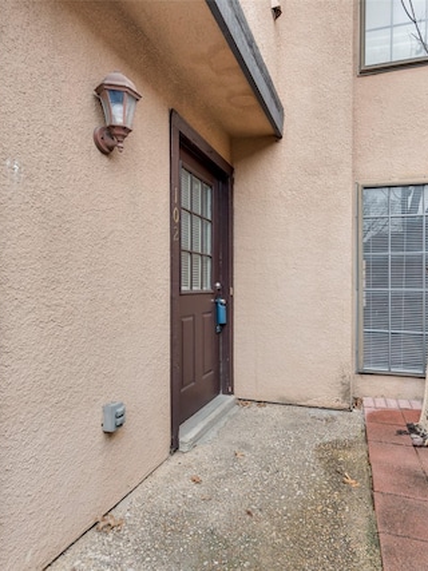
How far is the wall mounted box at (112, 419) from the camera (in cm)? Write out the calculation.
Opposite edges: (112, 402), (112, 433)
Real size ≈ 16.0 cm
Apparent size = 433 − 402 = 31 px
Focal length ≈ 360 px
Distance from the camera = focal length × real size ÷ apparent size = 360 × 16.0 ÷ 31 = 185.8 cm
